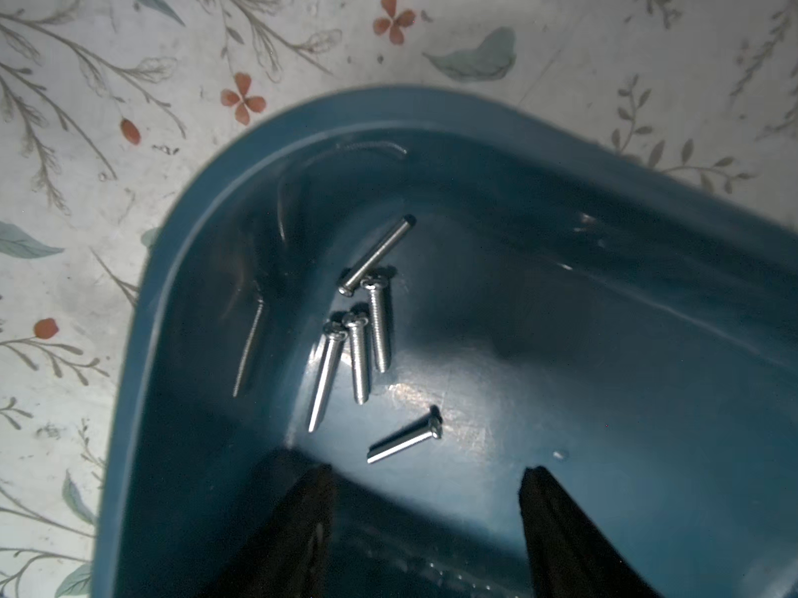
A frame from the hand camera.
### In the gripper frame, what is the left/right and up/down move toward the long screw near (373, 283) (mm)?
Left by 22mm, up by 38mm

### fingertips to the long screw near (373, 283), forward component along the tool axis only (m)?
0.045m

